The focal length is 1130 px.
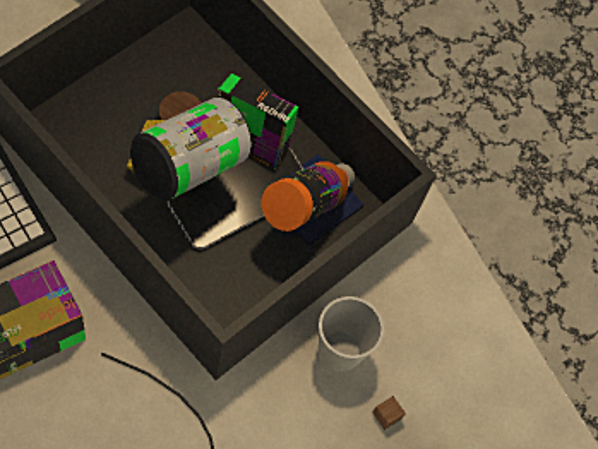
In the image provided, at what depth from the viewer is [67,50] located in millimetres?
1278

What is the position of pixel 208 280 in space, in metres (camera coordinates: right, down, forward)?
(-0.102, 0.062, 1.254)

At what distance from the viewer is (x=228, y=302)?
1.25 m

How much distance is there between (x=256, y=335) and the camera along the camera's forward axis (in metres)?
1.18

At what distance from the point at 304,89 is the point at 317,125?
0.05 meters

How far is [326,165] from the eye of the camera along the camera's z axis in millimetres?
1253

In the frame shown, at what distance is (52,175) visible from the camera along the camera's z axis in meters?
1.23

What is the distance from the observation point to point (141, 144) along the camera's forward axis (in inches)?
44.85

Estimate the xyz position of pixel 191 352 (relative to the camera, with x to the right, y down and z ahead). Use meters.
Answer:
(-0.118, 0.139, 1.217)

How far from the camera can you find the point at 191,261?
4.138ft

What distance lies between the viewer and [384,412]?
119.3 centimetres

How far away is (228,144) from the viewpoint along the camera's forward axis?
3.817 feet

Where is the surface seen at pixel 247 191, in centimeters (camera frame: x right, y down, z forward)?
(-5.9, -3.8, 129.0)
